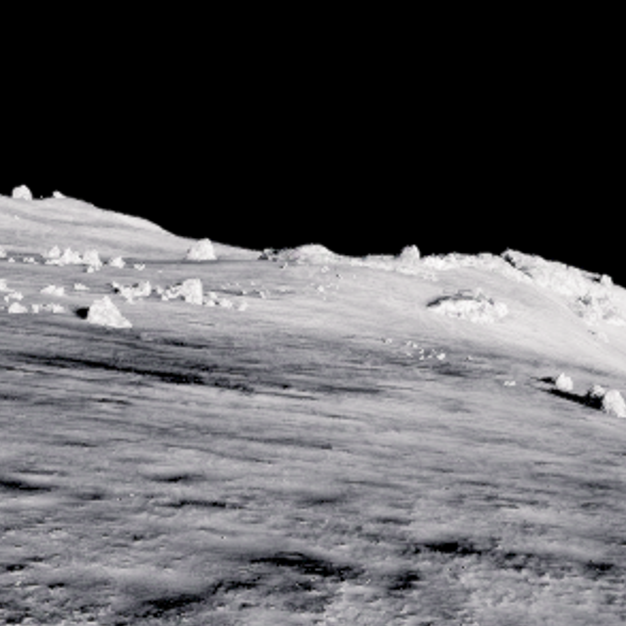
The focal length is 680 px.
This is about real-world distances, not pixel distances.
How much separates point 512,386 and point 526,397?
10.3 ft

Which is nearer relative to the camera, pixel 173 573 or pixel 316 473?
pixel 173 573

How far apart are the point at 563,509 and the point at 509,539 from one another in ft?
8.71

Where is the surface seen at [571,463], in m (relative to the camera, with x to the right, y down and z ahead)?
(6.65, 3.85, 16.29)

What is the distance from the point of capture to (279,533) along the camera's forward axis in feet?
27.3

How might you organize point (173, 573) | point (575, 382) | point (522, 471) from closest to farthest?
1. point (173, 573)
2. point (522, 471)
3. point (575, 382)

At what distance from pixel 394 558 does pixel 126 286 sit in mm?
44568

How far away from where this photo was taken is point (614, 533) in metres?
10.2

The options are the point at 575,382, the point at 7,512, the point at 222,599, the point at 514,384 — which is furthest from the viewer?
the point at 575,382

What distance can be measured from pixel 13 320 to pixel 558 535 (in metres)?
24.1

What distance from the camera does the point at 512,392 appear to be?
3259 centimetres

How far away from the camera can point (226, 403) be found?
17346 mm

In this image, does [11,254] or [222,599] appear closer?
[222,599]

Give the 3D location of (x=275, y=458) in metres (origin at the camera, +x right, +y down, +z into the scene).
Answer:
(-0.61, 2.68, 12.22)

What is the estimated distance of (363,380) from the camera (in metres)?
27.9

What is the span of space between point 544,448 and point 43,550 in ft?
47.4

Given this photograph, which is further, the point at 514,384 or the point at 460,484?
the point at 514,384

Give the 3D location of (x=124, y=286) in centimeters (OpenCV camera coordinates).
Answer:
(-1229, -125, 5008)

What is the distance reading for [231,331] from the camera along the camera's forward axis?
1504 inches

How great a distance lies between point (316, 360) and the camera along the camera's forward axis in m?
31.9

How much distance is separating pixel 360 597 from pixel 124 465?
504cm

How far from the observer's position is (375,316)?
59.5 m

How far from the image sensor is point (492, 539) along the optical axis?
911cm
